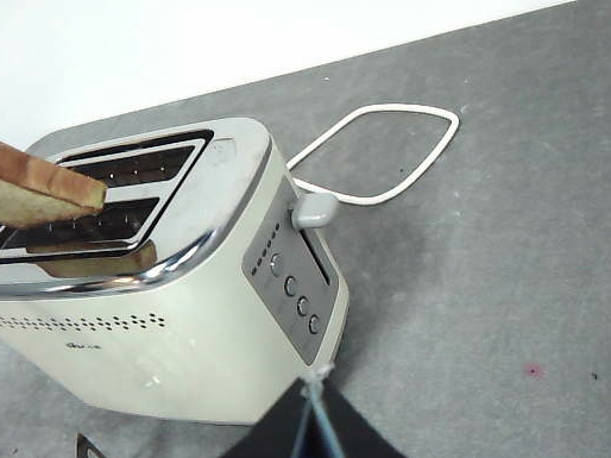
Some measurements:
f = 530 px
[request] In 3D, how far are the fingertips from the side lever located at column 314, row 211, in m? Reply in plain English.
[reply] About 0.219 meters from the side lever located at column 314, row 211.
